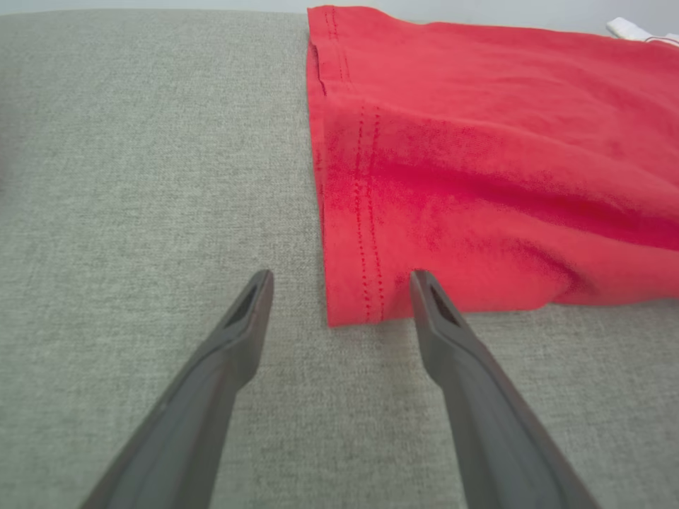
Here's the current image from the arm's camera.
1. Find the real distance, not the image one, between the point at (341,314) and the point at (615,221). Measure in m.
0.113 meters
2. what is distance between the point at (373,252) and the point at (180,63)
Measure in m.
0.163 meters
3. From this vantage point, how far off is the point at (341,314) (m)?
0.115 meters
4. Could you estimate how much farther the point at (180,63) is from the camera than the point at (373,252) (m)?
0.068 meters
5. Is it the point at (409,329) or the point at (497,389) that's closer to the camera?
the point at (497,389)
